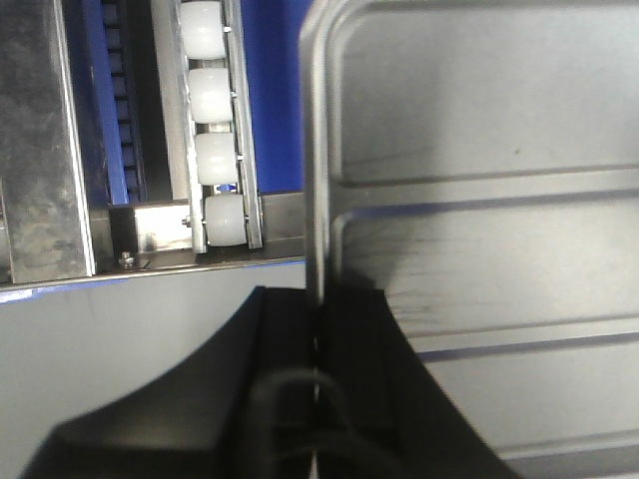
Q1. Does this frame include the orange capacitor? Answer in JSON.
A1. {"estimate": false}

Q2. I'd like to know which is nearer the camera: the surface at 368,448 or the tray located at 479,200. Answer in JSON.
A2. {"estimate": "surface at 368,448"}

